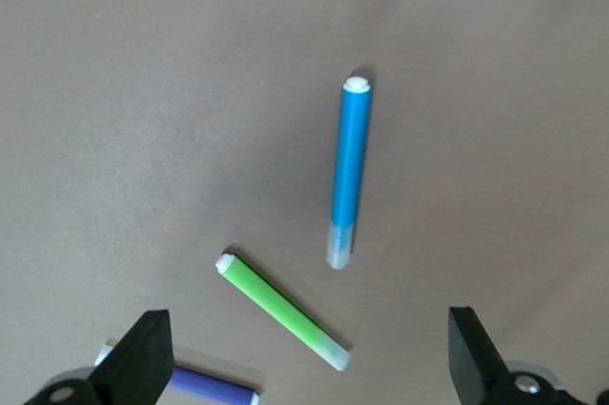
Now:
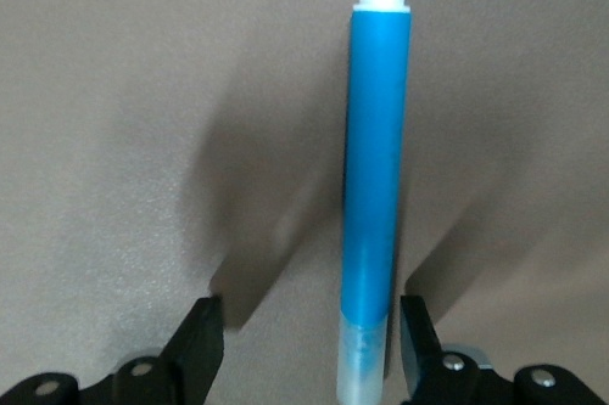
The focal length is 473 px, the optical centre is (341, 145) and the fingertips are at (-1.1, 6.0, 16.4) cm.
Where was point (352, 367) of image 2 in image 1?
[334, 246]
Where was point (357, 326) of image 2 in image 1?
[338, 226]
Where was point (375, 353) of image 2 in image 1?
[346, 239]
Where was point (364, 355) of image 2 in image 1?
[341, 240]
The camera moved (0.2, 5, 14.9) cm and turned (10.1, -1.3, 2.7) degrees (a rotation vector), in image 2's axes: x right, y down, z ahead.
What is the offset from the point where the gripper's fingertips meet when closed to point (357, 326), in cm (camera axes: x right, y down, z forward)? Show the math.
Same point in image 1: (338, 226)
Lens distortion: small
Without the rotation = (338, 226) rotated by (-10.1, 1.3, -2.7) degrees = (355, 315)
Parallax in y = 315 − 326 = -11 px
Pixels from centre = 315 − 145 = 170 px
Depth = (focal length × move down − pixels from centre × move ahead) ÷ parallax = (473 × 5 − 170 × 14.9) ÷ (-11) = (2365 − 2533) ÷ (-11) = -168 ÷ (-11) = 15.3 cm
Right of the camera = (x − centre x) × depth ÷ focal length = (357 − 341) × 15.3 ÷ 473 = 0.5 cm
Down from the camera = (y − centre y) × depth ÷ focal length = (326 − 145) × 15.3 ÷ 473 = 5.9 cm
From the fingertips = (right, down, depth) − fingertips = (0.5, 5.9, 15.3) − (-1.1, 6.0, 16.4) = (1.6, -0.1, -1.1) cm
Is that point where the fingertips would close? yes
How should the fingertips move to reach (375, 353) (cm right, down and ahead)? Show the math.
Same point in image 1: (346, 239)
Lens distortion: small
Without the rotation = (346, 239) rotated by (-10.1, 1.3, -2.7) degrees = (364, 329)
Parallax in y = 329 − 353 = -24 px
Pixels from centre = 329 − 145 = 184 px
Depth = (focal length × move down − pixels from centre × move ahead) ÷ parallax = (473 × 5 − 184 × 14.9) ÷ (-24) = (2365 − 2741.6) ÷ (-24) = -376.6 ÷ (-24) = 15.7 cm
Right of the camera = (x − centre x) × depth ÷ focal length = (375 − 341) × 15.7 ÷ 473 = 1.1 cm
Down from the camera = (y − centre y) × depth ÷ focal length = (353 − 145) × 15.7 ÷ 473 = 6.9 cm
From the fingertips = (right, down, depth) − fingertips = (1.1, 6.9, 15.7) − (-1.1, 6.0, 16.4) = (2.2, 0.9, -0.7) cm
Is that point where the fingertips would close? maybe
